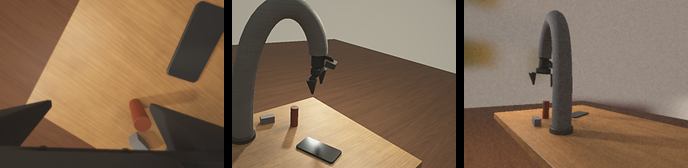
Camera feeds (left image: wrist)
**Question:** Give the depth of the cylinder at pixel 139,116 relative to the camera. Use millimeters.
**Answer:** 201

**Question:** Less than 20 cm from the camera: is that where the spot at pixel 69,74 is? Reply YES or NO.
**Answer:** NO.

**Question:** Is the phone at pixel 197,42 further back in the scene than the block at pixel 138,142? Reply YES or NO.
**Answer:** NO.

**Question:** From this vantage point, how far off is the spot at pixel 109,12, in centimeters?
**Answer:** 23.4

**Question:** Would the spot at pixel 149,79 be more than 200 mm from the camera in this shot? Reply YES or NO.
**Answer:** YES.

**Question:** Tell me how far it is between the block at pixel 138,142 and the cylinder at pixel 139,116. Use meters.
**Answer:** 0.120

